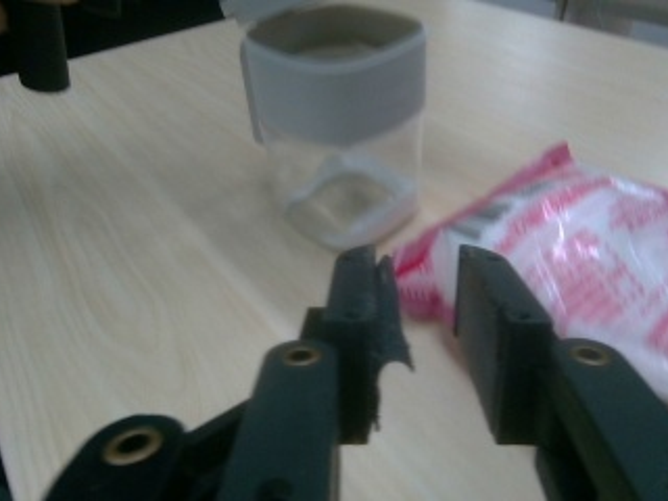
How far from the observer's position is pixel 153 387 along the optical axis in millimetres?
196

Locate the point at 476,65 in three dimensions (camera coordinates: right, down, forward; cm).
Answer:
(12.8, -16.5, 39.4)

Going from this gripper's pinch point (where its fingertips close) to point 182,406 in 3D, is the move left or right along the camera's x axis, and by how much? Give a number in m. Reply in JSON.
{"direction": "left", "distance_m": 0.079}

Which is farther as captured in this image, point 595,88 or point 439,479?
point 595,88

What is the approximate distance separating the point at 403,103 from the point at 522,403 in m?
0.17

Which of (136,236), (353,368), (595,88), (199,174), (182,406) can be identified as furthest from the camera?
(595,88)

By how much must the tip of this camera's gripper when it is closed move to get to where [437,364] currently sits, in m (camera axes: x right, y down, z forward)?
(0.025, 0.041, 0.077)

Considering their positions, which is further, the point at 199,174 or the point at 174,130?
the point at 174,130

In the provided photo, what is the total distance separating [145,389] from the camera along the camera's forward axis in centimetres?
19.6

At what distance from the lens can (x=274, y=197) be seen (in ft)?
0.91

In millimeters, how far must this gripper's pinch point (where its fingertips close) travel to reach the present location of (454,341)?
96

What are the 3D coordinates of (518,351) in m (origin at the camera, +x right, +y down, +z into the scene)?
(0.030, 0.016, 0.071)

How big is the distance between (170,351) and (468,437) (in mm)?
132

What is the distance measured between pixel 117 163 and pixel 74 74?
19.1 centimetres

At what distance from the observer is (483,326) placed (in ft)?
0.27

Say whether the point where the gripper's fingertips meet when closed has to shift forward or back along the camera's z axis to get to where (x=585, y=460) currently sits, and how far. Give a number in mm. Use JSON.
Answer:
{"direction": "back", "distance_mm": 56}

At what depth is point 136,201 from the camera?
0.29m

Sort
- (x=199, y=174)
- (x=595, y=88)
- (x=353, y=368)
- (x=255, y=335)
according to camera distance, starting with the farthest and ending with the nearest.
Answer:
(x=595, y=88), (x=199, y=174), (x=255, y=335), (x=353, y=368)

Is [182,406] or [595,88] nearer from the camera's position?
[182,406]

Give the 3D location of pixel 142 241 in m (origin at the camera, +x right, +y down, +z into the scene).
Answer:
(-0.106, -0.005, 0.265)

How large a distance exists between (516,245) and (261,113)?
5.38 inches

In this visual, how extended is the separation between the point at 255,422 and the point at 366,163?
184 mm

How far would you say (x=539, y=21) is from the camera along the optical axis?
1.504 ft

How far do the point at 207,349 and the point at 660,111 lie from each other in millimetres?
349

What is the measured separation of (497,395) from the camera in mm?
74

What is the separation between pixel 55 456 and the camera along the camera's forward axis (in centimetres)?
18.0

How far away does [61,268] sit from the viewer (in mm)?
256
